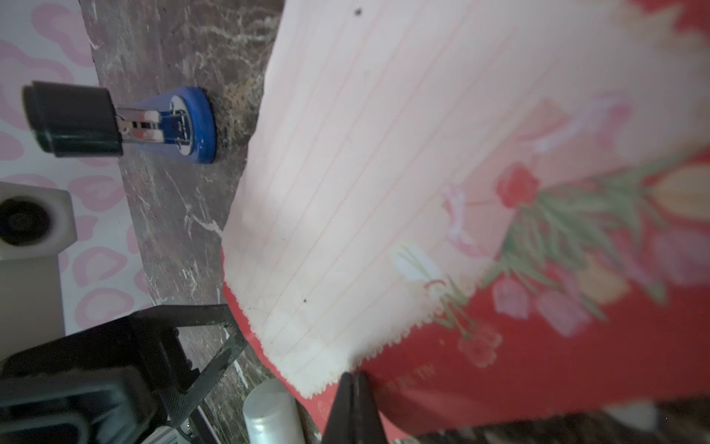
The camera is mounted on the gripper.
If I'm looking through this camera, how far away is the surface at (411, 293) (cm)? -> 7.3 cm
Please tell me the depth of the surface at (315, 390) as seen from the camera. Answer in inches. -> 4.7 in
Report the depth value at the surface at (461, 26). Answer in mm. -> 50 mm
